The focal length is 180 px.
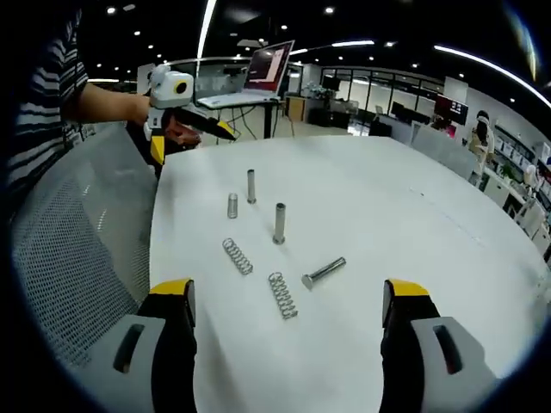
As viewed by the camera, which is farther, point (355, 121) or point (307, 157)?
point (355, 121)

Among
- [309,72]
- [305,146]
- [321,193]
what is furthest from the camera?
[309,72]

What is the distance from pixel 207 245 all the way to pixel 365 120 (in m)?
5.453

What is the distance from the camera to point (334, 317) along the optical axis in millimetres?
155

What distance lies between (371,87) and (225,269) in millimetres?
6005

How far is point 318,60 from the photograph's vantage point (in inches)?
181.34

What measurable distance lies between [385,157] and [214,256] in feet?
2.244

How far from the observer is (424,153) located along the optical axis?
2.761ft

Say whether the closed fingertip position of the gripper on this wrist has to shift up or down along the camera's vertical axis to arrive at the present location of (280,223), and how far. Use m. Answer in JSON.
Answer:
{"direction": "up", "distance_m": 0.039}

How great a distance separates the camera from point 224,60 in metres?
3.928

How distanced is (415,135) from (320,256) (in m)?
1.169

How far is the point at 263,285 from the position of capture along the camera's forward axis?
186 mm

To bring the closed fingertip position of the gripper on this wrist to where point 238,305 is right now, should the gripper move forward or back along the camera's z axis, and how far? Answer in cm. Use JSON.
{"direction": "forward", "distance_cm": 3.8}

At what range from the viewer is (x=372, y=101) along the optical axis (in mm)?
4292

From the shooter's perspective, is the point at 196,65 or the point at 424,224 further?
the point at 196,65

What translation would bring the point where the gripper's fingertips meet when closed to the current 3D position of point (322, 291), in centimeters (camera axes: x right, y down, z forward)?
(4.0, 3.4, 5.6)

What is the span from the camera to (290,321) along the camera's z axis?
0.497 feet

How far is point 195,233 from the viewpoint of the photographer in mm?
244

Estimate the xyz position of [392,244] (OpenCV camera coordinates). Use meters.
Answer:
(0.169, 0.062, 0.241)

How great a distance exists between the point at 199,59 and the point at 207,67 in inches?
16.69

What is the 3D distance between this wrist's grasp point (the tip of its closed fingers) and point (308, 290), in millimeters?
70

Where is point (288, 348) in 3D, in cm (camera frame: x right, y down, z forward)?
(0.6, 13.0, 12.8)

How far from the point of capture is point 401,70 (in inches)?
127.60

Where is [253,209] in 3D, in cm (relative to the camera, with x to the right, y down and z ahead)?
(-4.8, 0.8, 30.1)

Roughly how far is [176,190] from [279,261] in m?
0.273

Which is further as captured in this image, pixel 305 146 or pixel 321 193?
pixel 305 146

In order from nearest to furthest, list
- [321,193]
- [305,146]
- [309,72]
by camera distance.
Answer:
[321,193], [305,146], [309,72]
